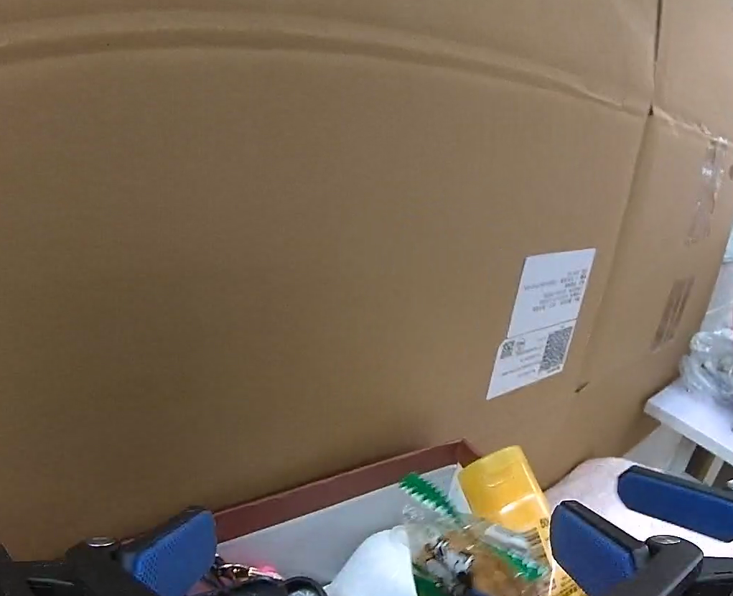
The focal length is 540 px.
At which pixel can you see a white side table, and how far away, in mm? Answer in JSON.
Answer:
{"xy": [716, 421], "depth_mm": 486}

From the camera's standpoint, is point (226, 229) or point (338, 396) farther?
point (338, 396)

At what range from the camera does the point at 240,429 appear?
0.20m

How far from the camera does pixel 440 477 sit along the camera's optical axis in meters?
0.26

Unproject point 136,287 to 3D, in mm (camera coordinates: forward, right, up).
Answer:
(158, -72, 5)

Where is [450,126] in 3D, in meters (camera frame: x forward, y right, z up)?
(0.207, 0.033, 0.070)

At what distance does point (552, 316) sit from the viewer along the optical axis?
308mm

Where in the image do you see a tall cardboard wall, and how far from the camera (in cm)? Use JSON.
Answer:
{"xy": [221, 217], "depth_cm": 16.8}

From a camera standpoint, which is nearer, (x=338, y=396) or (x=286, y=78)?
(x=286, y=78)

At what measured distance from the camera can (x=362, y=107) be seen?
0.595 feet

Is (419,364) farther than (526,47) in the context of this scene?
Yes

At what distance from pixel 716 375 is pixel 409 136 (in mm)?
527

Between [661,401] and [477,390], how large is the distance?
35.3 centimetres

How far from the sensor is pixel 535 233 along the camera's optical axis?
266 mm

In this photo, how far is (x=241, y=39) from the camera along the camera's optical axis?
5.81 inches

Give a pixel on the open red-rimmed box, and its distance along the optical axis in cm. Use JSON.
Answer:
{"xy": [336, 485], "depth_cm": 23.7}

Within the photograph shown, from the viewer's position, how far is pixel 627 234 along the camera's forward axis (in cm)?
33.0

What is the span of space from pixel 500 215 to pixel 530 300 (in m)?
0.06

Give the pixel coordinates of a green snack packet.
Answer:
[472,569]

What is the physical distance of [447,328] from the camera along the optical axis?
25.4 centimetres

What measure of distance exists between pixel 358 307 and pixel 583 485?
0.32 meters
